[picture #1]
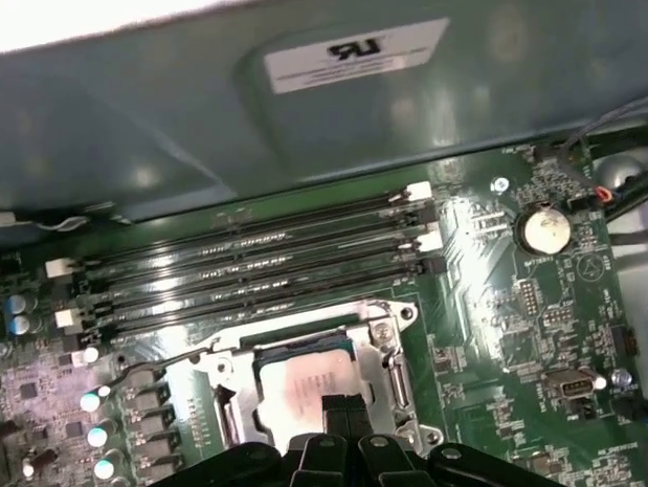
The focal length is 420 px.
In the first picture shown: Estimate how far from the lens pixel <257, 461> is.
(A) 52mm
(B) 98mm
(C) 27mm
B

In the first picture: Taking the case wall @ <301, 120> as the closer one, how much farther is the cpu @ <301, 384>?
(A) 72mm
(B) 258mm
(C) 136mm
A

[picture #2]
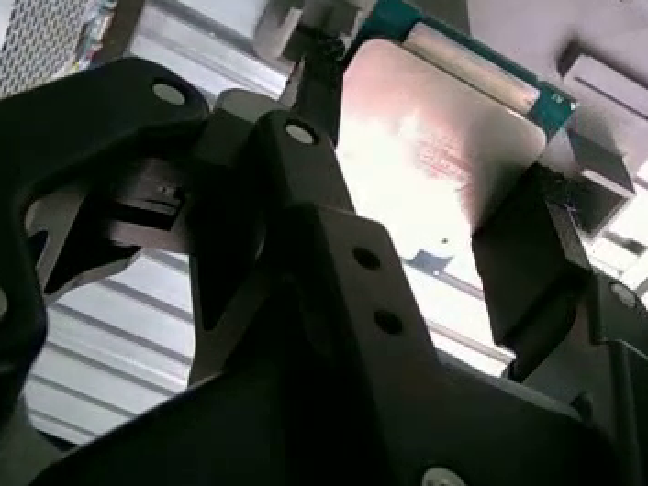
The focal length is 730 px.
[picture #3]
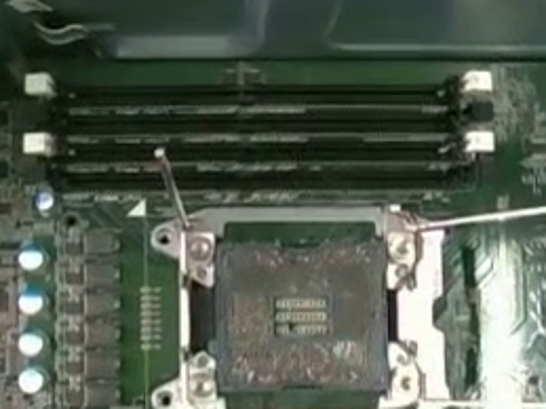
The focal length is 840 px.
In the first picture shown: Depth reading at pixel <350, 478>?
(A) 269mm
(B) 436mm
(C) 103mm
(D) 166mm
C

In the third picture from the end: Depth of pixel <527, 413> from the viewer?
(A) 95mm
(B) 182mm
B

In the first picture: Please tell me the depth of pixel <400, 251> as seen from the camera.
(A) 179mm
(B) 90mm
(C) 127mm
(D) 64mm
A

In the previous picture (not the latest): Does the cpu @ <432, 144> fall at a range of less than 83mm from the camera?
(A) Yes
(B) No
B

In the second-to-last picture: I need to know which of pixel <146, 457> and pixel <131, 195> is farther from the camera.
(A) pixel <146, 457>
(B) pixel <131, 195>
B

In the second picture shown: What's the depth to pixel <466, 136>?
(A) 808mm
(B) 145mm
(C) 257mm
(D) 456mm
B

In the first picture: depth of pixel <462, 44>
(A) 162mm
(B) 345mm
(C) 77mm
C

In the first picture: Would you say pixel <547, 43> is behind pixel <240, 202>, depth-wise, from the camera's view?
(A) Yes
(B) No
B

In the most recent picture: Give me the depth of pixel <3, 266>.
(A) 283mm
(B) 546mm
A

